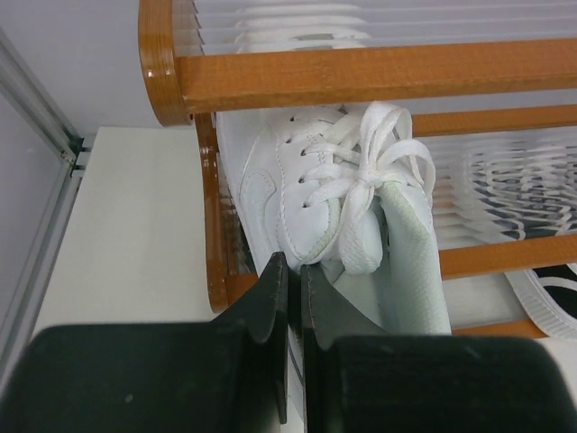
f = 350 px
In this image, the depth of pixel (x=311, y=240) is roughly twelve centimetres.
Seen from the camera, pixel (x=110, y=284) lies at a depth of thirty-eight centimetres.
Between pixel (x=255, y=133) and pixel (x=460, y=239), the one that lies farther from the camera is pixel (x=460, y=239).
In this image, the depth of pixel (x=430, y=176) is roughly fourteen centimetres.
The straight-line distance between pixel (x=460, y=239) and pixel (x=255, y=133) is thirty-five centimetres.
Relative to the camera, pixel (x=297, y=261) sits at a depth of twelve centimetres.
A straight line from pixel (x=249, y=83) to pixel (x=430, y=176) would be eight centimetres long.
